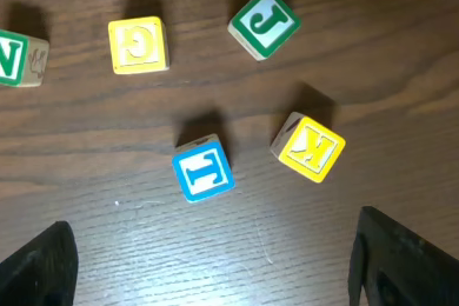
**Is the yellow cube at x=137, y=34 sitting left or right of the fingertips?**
Left, that's it.

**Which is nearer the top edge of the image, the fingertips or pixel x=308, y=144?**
Pixel x=308, y=144 is closer to the top edge than the fingertips.

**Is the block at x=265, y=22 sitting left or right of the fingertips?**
Right, that's it.

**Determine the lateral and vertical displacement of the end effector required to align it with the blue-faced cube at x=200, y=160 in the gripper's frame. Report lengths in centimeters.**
Shift 0.4 centimeters left and 4.8 centimeters down.

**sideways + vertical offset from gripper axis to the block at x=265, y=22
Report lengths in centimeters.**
Shift 3.3 centimeters right and 2.6 centimeters up.

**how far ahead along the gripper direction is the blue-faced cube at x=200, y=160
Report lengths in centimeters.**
Approximately 11.9 centimeters.

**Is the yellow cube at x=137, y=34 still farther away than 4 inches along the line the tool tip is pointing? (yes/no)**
yes

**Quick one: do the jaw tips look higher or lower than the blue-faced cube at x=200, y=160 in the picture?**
The jaw tips are lower in the picture.

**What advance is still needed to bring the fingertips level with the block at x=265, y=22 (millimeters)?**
Around 147 millimeters forward.

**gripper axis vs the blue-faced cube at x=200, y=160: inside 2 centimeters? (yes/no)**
no

